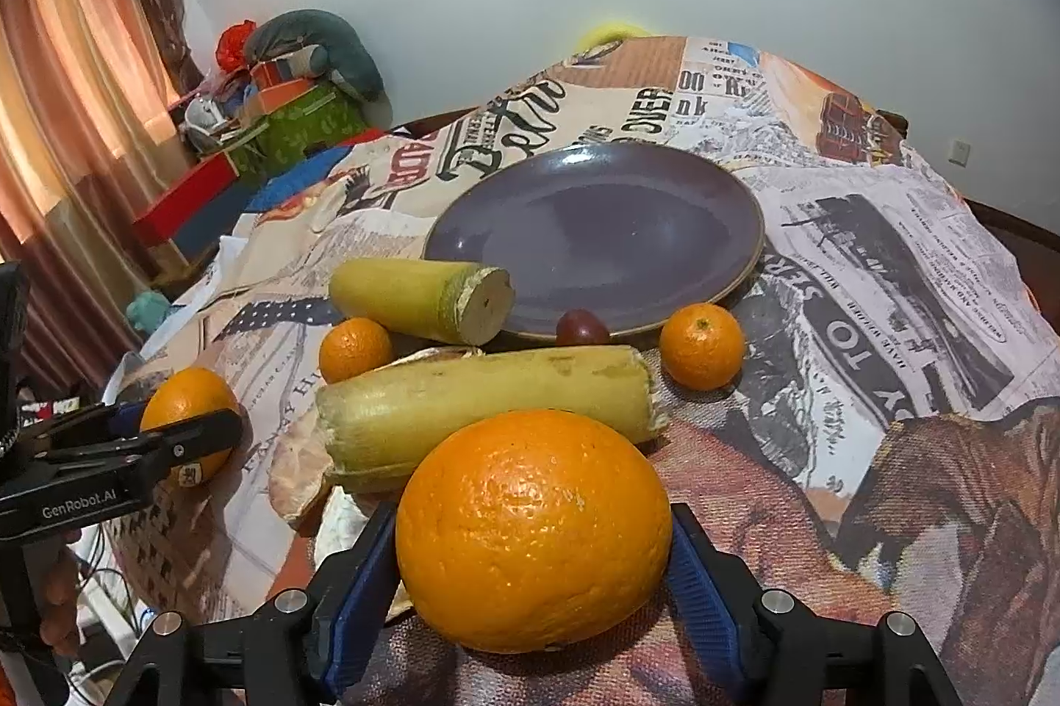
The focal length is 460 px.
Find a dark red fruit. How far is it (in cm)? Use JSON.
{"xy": [581, 329], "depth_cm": 16.9}
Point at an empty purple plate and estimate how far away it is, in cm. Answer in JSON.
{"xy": [603, 236], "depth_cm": 25.0}
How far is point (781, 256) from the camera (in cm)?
21.2
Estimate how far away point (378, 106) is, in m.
1.450
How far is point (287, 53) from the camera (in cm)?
111.1
